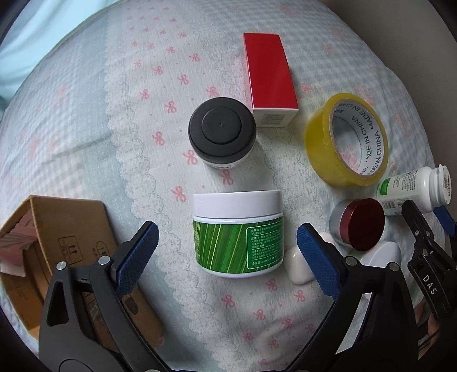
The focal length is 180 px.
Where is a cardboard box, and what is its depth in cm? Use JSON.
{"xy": [88, 240], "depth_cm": 10.9}
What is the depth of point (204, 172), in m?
0.164
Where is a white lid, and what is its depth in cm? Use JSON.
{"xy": [246, 204], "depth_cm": 10.0}
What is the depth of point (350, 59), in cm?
18.3
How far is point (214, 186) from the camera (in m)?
0.163
